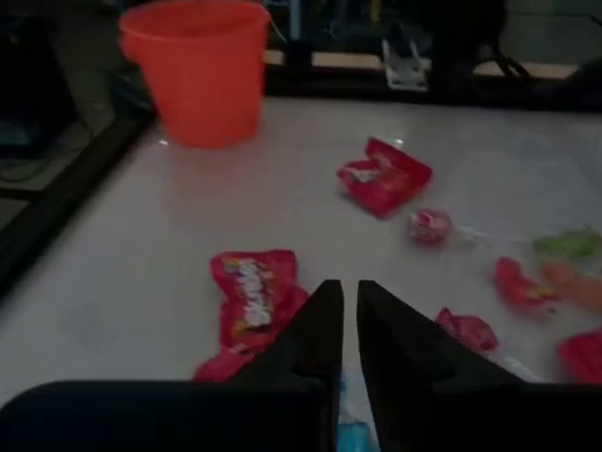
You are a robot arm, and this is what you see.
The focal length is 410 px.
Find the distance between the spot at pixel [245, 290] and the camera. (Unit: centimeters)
27 centimeters
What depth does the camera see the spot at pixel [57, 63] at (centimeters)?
208 centimeters
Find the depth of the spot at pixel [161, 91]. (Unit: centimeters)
41 centimeters
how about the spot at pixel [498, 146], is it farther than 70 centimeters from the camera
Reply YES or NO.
NO
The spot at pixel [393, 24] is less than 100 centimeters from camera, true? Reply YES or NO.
YES
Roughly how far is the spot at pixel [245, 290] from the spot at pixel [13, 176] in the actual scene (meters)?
2.05 meters
